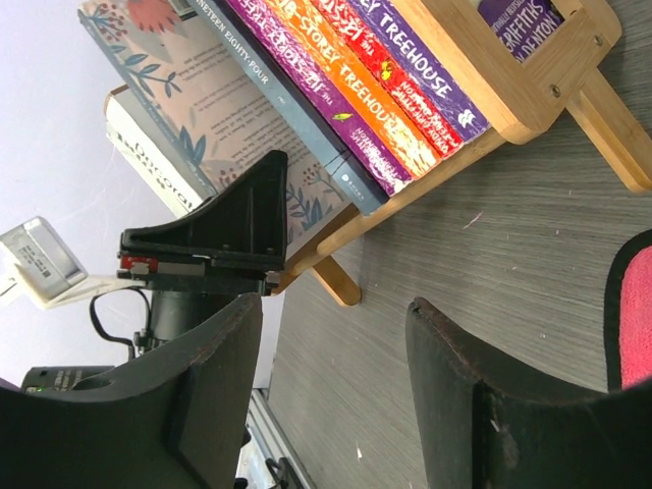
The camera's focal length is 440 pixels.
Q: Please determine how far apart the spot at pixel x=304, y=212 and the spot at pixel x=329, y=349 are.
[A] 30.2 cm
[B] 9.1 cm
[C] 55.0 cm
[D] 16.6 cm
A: A
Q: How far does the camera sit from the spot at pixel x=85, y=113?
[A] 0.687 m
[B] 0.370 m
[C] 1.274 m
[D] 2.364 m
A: A
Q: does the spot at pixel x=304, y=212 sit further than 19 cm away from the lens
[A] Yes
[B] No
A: A
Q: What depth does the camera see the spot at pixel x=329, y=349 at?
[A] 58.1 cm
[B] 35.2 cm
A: A
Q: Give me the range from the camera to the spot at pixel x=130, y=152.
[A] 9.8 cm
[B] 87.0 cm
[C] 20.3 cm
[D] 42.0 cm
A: D
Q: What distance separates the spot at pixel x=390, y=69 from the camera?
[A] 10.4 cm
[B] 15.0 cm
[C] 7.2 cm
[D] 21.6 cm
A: D
